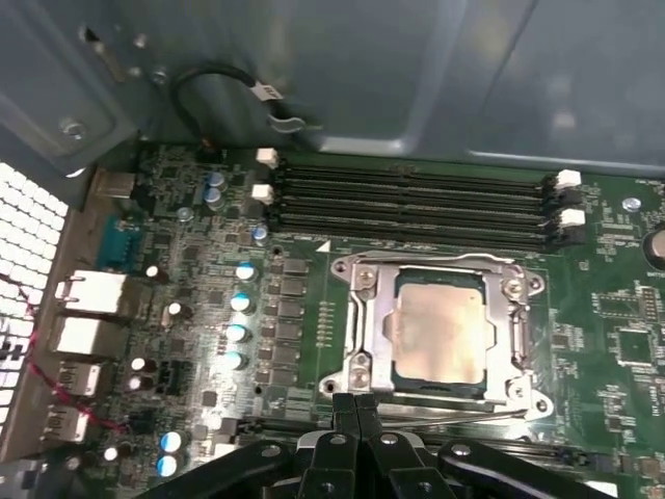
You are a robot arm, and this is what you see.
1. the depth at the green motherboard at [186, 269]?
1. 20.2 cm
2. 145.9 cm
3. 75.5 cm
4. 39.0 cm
1
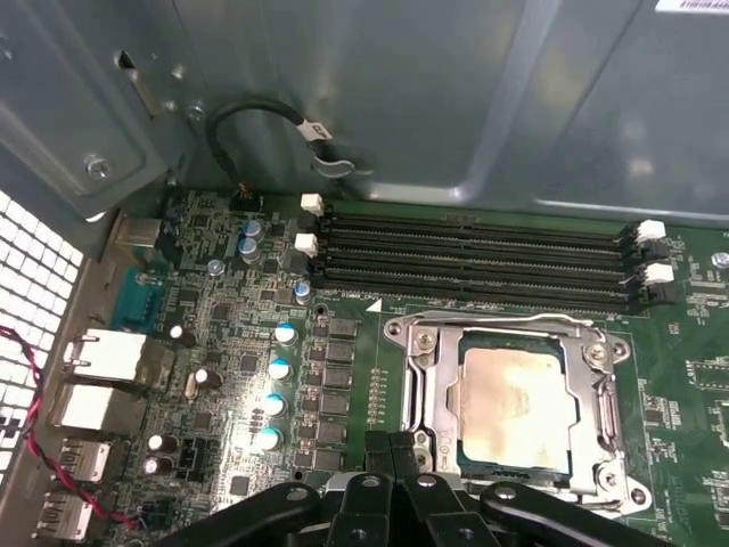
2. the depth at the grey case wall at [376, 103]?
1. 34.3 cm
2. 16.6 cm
2
